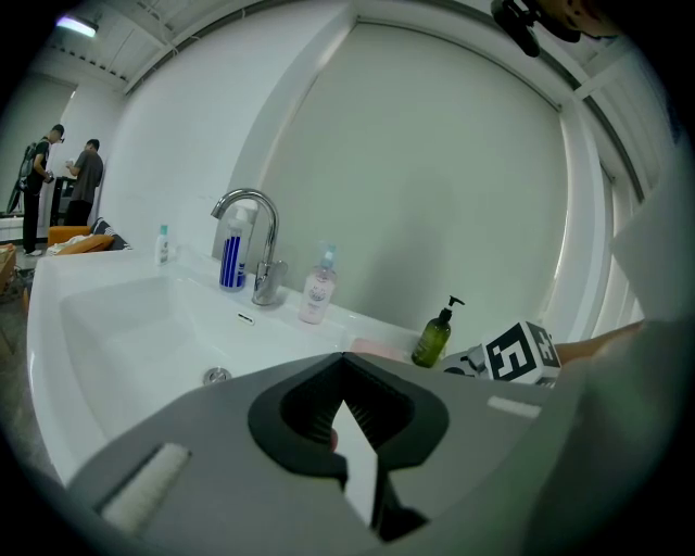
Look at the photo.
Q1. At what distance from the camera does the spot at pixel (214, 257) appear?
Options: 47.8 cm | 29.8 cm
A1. 47.8 cm

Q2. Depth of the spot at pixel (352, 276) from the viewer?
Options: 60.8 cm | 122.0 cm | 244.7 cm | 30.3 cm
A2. 60.8 cm

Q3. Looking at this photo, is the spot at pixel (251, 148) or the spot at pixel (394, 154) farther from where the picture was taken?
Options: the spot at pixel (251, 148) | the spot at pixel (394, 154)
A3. the spot at pixel (394, 154)

